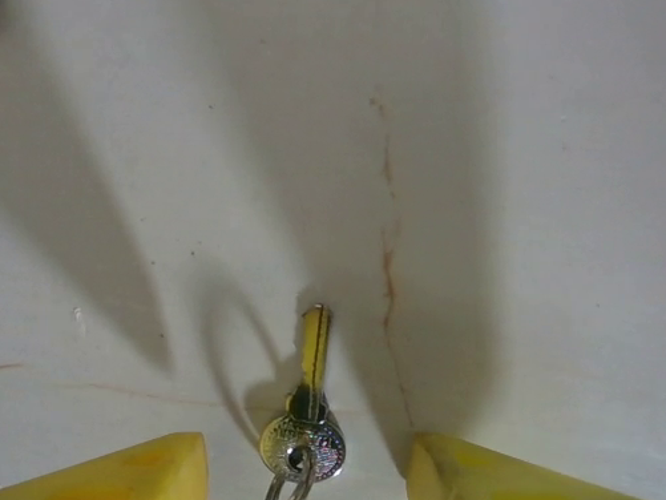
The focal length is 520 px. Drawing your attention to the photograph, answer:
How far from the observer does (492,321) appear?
8.5cm

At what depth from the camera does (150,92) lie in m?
0.087

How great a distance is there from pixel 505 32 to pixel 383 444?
6.9 centimetres

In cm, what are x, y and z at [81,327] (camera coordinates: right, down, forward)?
(-4.9, 1.5, 9.8)

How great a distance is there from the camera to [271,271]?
90mm

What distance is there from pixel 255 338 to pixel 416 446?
0.110 feet

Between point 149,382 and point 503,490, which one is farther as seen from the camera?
point 149,382

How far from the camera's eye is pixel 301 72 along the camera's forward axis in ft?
0.270

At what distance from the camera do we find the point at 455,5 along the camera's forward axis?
7.7cm

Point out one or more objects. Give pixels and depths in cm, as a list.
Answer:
- tabletop (572, 153): 7.9 cm
- key (306, 407): 9.1 cm

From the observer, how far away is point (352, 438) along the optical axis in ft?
0.306

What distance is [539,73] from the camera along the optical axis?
0.077 meters

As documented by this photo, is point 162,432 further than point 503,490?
Yes

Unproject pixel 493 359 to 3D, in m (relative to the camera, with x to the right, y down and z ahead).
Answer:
(0.026, 0.018, 0.086)

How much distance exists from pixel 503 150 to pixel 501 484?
0.157ft

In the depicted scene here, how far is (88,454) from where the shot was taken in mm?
104

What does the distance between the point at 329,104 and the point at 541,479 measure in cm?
6.3
